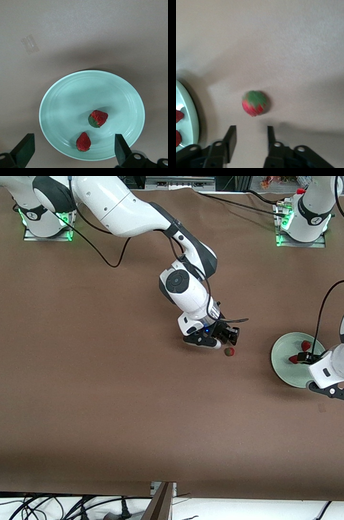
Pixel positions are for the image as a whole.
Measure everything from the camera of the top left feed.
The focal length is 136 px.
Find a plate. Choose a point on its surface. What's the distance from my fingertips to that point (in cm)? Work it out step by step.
Where the fingertips would meet: at (75, 136), depth ≈ 16.4 cm
Plate: at (61, 112), depth ≈ 27.3 cm
Ahead = object depth − fingertip depth = 27.3 − 16.4 = 10.9 cm
Right of the fingertips ≈ -3.4 cm
Down from the fingertips ≈ -0.9 cm
Total distance = √(ahead² + right² + down²) = √(10.9² + (-3.4)² + (-0.9)²) = 11.5 cm
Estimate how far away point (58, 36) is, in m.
0.229
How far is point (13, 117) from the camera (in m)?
0.285
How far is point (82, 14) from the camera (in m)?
0.217
